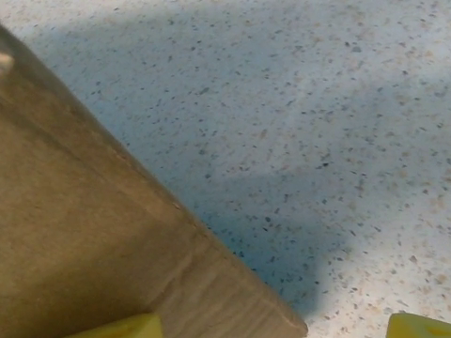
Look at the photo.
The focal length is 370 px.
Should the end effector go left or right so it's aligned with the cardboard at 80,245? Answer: left
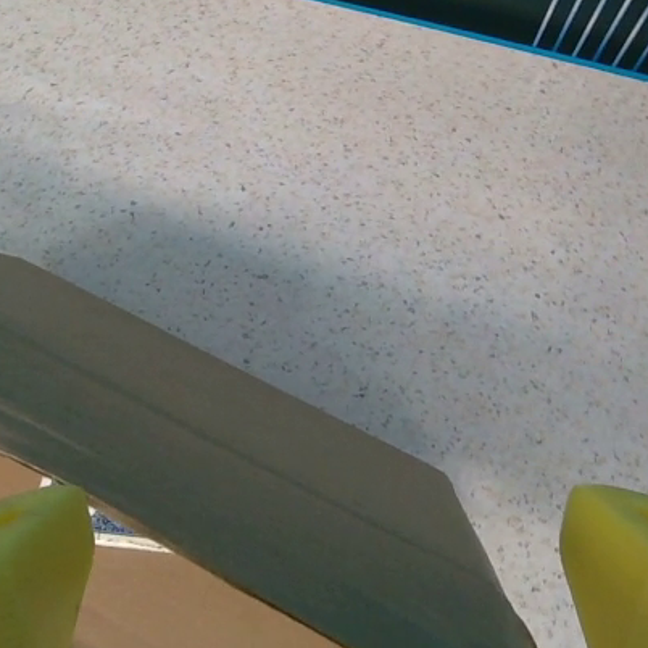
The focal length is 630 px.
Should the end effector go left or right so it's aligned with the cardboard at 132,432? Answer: left
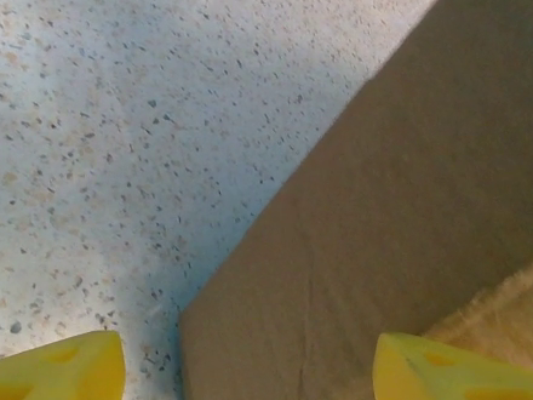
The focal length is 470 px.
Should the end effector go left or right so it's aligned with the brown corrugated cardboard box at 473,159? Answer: right
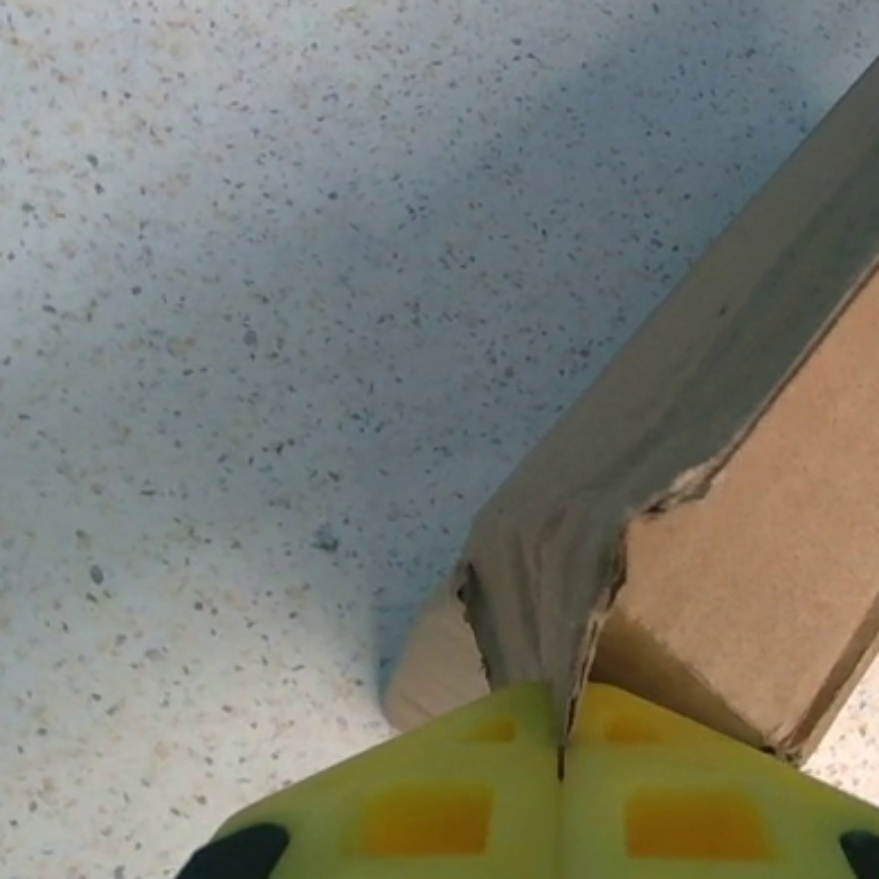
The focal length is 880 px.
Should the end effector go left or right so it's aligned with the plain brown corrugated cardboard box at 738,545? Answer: right
